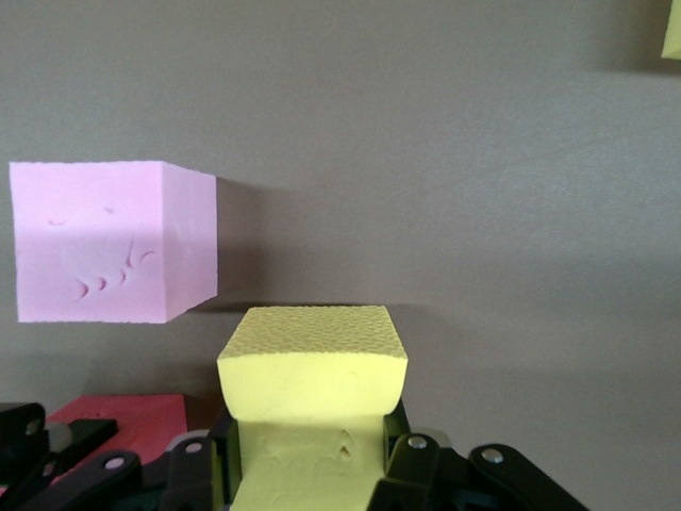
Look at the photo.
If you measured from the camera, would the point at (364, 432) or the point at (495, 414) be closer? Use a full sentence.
Of the two, the point at (364, 432) and the point at (495, 414), the one nearest the camera is the point at (364, 432).

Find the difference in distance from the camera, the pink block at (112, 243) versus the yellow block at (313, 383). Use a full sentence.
From the camera, the pink block at (112, 243) is more distant than the yellow block at (313, 383) by 2.6 cm.

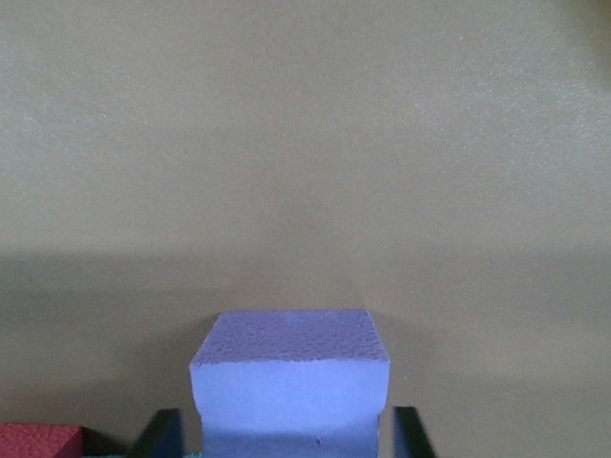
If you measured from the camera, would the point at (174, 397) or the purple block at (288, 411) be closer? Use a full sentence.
Of the two, the point at (174, 397) and the purple block at (288, 411), the one nearest the camera is the purple block at (288, 411).

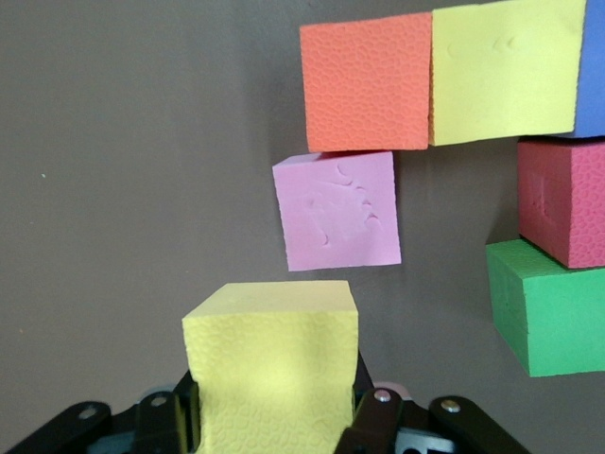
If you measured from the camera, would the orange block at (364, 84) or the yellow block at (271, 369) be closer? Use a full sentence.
Of the two, the orange block at (364, 84) and the yellow block at (271, 369), the one nearest the camera is the yellow block.

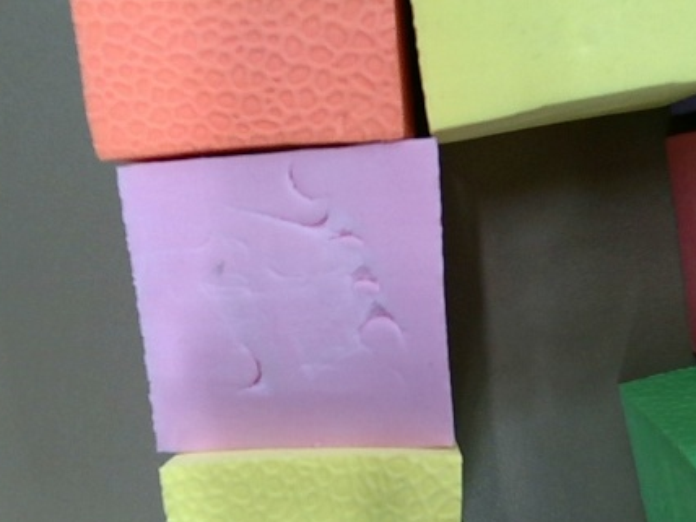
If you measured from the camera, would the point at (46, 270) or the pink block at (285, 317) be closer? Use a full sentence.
Of the two, the point at (46, 270) and the pink block at (285, 317), the one nearest the camera is the pink block at (285, 317).

